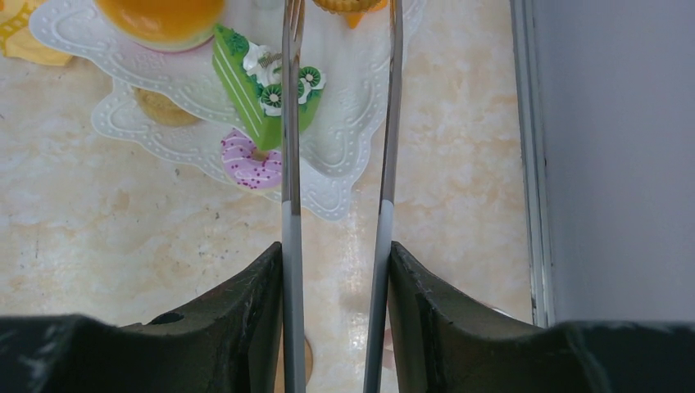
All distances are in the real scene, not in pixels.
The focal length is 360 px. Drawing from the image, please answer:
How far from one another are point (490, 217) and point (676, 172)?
16.5 centimetres

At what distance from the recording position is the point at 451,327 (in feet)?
0.214

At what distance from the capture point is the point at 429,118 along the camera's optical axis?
1.289 ft

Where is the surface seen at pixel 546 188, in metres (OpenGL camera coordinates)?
(0.256, 0.013, -0.455)

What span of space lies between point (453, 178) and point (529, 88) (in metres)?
0.162

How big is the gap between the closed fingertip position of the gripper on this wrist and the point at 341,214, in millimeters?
201

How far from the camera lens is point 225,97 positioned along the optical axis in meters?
0.216

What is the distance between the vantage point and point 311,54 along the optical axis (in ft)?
0.745

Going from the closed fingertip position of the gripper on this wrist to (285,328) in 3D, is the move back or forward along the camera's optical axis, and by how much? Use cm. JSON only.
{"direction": "back", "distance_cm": 2.6}

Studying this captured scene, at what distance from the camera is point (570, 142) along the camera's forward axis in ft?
1.380

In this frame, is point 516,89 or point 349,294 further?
point 516,89

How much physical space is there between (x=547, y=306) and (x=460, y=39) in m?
0.346

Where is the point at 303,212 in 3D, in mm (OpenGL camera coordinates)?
(-45, -14, -365)

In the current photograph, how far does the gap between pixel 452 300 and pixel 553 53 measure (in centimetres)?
46.2

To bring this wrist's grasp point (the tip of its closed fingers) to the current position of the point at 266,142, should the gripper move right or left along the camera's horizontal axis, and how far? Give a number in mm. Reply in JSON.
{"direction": "left", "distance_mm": 42}

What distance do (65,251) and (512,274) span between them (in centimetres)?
46.0

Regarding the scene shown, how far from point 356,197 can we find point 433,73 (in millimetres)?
165

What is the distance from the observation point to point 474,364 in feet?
0.169

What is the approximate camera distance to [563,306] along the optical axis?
447mm

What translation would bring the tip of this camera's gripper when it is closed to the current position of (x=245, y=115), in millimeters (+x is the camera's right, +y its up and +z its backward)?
(-55, 69, -54)

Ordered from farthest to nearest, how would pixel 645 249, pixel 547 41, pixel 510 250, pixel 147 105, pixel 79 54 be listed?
pixel 547 41 → pixel 510 250 → pixel 645 249 → pixel 147 105 → pixel 79 54

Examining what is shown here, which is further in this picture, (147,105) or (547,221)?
(547,221)

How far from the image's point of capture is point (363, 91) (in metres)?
0.231

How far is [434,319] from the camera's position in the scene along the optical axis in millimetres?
73

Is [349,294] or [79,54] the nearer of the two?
[79,54]

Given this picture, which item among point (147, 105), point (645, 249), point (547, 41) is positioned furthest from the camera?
point (547, 41)

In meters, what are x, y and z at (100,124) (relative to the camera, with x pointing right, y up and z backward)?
(-0.219, 0.066, -0.310)
